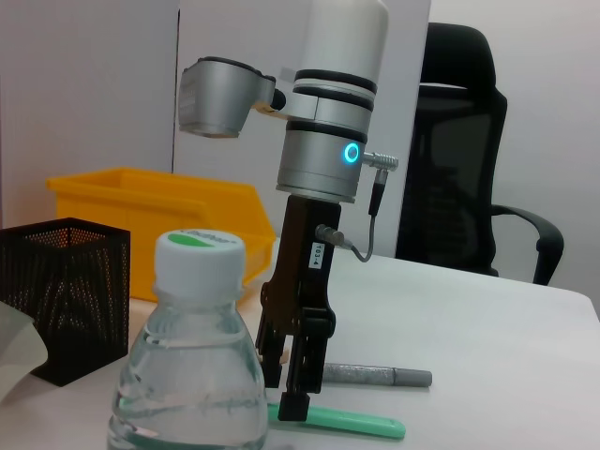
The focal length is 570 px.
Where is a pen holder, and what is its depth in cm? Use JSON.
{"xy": [67, 282], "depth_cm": 41.8}
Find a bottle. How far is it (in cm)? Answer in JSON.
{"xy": [193, 375], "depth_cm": 20.0}
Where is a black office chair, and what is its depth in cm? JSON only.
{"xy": [458, 150], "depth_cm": 186.5}
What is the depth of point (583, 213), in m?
2.391
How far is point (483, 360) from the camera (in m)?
0.544
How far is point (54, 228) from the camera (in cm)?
48.5
